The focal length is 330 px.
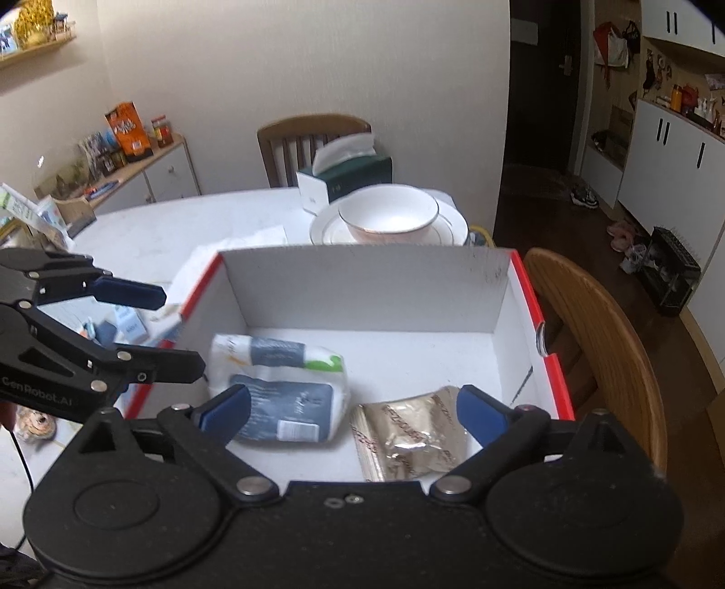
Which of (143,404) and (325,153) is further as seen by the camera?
(325,153)

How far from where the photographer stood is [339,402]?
10.37 inches

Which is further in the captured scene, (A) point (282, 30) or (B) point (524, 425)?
(A) point (282, 30)

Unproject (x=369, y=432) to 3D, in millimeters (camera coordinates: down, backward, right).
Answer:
(98, -258, 11)

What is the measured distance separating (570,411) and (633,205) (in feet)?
7.813

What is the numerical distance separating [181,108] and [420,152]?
3.285ft

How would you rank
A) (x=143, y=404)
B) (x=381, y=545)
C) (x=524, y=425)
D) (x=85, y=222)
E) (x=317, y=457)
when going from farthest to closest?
(x=85, y=222) → (x=317, y=457) → (x=143, y=404) → (x=524, y=425) → (x=381, y=545)

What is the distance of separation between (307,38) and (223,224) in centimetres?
85.5

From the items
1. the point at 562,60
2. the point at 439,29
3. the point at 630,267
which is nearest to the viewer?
the point at 439,29

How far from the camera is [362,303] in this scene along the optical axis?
0.333 meters

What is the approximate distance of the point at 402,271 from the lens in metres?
0.302

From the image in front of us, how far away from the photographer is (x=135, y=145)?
1.000 metres

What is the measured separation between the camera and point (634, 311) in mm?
1301

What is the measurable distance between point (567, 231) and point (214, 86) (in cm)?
211.3

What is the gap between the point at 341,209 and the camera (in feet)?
1.266

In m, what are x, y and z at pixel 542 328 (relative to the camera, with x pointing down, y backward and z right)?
(0.013, -0.212, 0.132)

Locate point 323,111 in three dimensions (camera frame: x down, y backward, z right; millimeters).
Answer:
(-730, -1088, -115)

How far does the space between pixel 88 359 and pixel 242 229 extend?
1.566ft

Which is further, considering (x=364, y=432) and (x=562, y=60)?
(x=562, y=60)

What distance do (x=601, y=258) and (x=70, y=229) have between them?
2.479 metres

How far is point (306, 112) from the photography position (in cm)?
109.5

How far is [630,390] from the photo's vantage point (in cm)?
25.6

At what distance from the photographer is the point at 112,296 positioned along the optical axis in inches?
7.31
